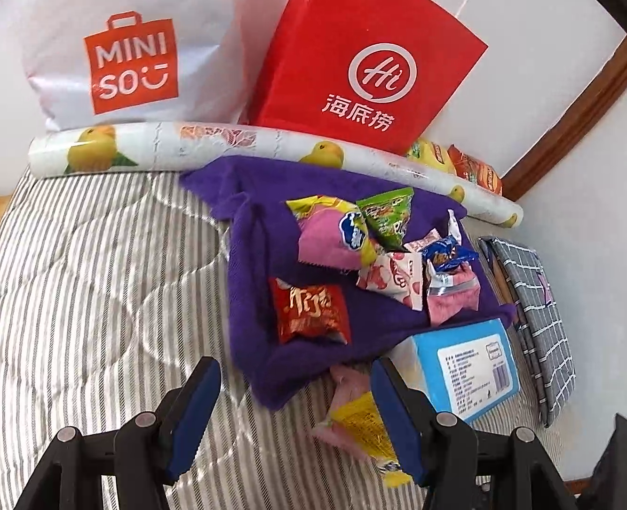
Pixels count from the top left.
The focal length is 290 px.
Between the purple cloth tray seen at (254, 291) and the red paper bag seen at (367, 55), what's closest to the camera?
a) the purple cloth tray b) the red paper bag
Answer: a)
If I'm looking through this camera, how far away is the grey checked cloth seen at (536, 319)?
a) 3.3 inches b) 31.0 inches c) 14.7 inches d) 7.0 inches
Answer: c)
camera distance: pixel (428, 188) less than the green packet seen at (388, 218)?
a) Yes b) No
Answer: b)
